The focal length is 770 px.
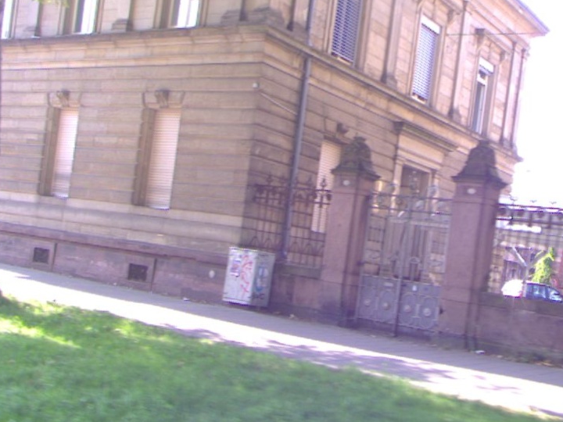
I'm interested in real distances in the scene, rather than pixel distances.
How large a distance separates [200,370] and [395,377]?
2009mm

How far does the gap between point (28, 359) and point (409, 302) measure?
7483 millimetres

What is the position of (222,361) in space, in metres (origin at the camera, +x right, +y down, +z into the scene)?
(-0.58, 1.50, 8.04)

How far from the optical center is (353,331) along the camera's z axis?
1320 centimetres

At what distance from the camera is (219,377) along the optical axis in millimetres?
7263

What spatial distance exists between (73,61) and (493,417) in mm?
15848

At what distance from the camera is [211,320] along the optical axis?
12.4 meters

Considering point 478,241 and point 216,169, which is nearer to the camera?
point 478,241

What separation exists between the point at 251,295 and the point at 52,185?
7.75m

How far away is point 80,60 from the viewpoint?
19.6 metres

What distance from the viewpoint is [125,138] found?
1830 cm

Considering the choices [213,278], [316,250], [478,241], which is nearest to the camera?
[478,241]

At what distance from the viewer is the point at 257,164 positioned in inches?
628

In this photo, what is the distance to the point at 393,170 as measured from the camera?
1982 centimetres

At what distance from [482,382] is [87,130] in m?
13.1

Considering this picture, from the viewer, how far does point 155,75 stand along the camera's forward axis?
58.9 ft

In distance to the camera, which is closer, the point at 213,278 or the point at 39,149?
the point at 213,278

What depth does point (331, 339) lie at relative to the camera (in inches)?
459

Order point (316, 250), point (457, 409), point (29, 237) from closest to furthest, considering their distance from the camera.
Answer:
1. point (457, 409)
2. point (316, 250)
3. point (29, 237)

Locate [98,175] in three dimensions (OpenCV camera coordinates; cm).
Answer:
(-408, -75, 1881)

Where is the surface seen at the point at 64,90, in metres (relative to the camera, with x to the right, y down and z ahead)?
(-5.03, -2.71, 19.79)

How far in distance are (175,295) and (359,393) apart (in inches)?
387

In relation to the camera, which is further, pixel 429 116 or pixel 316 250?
pixel 429 116
